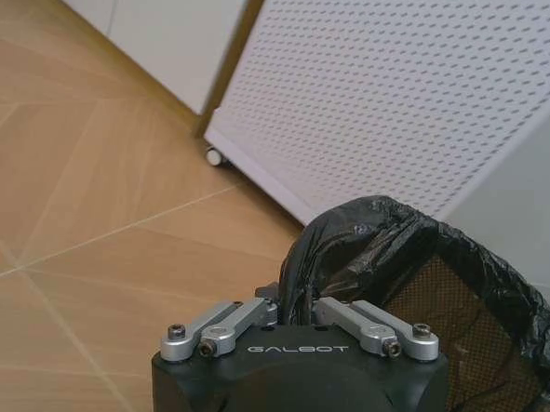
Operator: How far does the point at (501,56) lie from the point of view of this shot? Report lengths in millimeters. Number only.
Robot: 570
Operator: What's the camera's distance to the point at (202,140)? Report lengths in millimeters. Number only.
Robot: 1016
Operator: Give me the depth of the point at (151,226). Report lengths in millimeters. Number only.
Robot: 696
